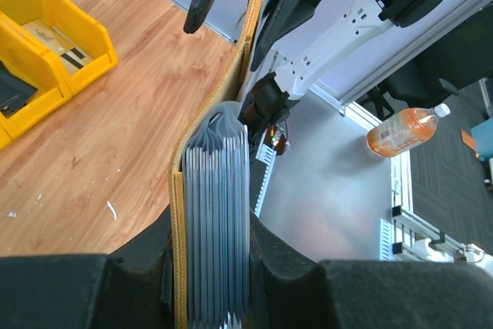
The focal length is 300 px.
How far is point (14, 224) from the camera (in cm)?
41.0
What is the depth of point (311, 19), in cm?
76.5
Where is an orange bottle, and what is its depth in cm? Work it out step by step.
Pixel: (409, 127)
Endpoints: (401, 112), (417, 144)
Size in pixels = sqrt((417 - 401)**2 + (144 - 112)**2) = 36 px
True size ~ 9.6 cm
Distance = focal length * true size / size in pixels = 300 * 9.6 / 36 = 80.0 cm
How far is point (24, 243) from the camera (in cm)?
40.6
